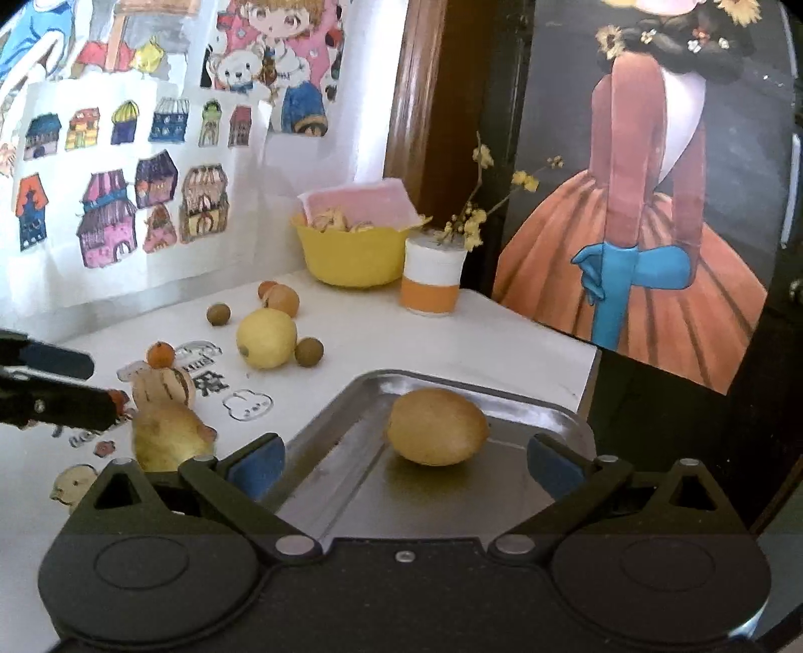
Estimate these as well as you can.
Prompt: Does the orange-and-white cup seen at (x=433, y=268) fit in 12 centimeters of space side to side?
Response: yes

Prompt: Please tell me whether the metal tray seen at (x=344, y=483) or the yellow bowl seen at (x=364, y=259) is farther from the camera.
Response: yellow bowl

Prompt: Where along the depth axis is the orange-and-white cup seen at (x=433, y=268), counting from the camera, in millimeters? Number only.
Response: 468

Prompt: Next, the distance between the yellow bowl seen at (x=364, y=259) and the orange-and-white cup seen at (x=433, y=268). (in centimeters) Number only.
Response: 9.7

